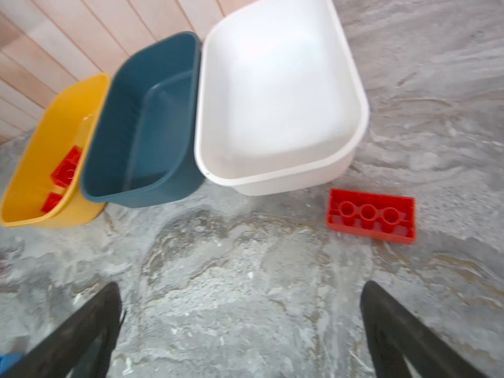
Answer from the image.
> Depth to the dark teal container located at <139, 169>, please.
Measured from the camera, the dark teal container located at <139, 169> is 14.8 inches away.
> Looking at the image, how far left or right of the fingertips is the dark teal container located at <139, 169>?
Seen from the wrist camera, the dark teal container located at <139, 169> is offset from the fingertips by 6.4 inches to the left.
